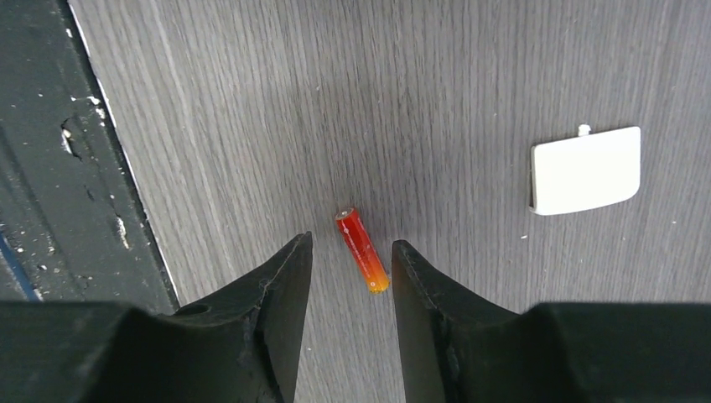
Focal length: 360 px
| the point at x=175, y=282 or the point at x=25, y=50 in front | point at x=25, y=50 |
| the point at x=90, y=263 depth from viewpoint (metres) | 0.164 |
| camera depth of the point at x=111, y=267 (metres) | 0.166 |
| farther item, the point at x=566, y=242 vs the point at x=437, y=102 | point at x=566, y=242 |
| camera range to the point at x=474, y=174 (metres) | 0.164 |
